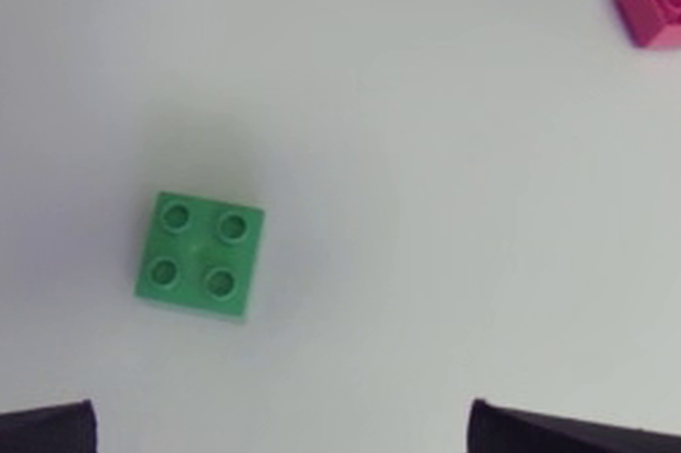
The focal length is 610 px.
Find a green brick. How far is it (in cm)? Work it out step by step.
Position in the image: (202, 234)
Edges: (145, 242), (252, 264)
Size in the image = √((252 - 145)² + (264 - 242)²) = 109 px
Real size ≈ 3.1 cm
Distance from the camera = focal length × real size / size in the image = 610 × 3.1 / 109 = 17.3 cm
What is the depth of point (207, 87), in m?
0.201
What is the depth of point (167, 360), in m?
0.181
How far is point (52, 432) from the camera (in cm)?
8.6
